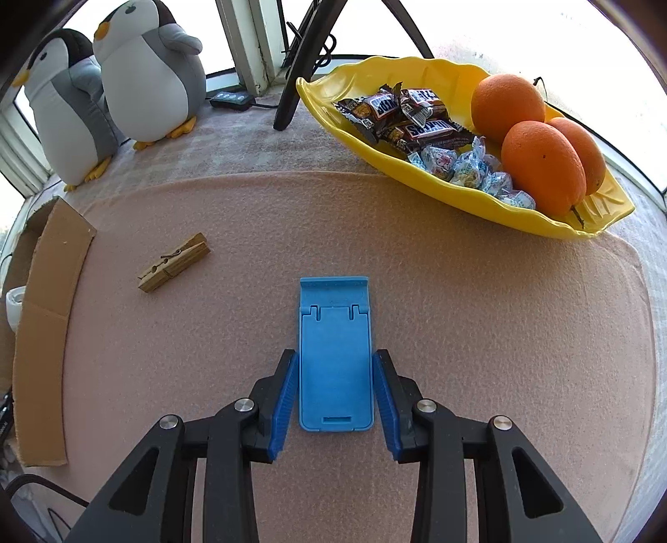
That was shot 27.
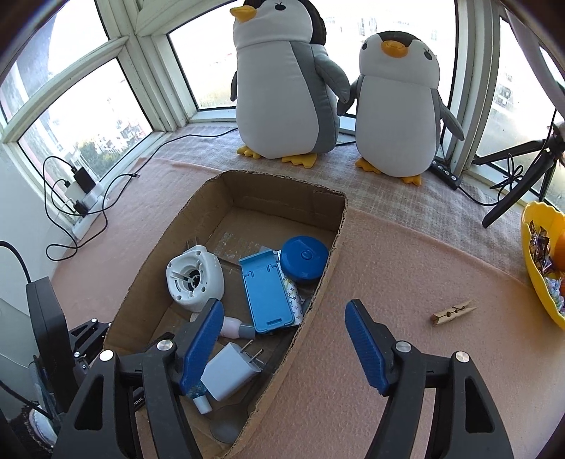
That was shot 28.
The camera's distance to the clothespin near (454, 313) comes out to 16.2 cm.
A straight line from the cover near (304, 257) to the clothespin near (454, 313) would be 16.8 cm long.
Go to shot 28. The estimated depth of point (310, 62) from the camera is 21.1 cm.
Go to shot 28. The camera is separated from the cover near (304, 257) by 20.8 cm.
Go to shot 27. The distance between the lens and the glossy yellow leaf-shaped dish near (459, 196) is 10.6 cm.
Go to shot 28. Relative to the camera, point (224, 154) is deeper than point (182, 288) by 20.0 cm.
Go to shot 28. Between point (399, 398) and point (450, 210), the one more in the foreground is point (399, 398).
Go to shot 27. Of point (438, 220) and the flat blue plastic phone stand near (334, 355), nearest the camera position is the flat blue plastic phone stand near (334, 355).
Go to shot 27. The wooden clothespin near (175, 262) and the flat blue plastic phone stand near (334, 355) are 11.7 cm apart.
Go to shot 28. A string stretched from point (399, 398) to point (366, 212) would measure 24.1 cm.
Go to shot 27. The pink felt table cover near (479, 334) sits 12.8 cm from the camera.
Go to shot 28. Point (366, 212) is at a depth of 26.0 cm.
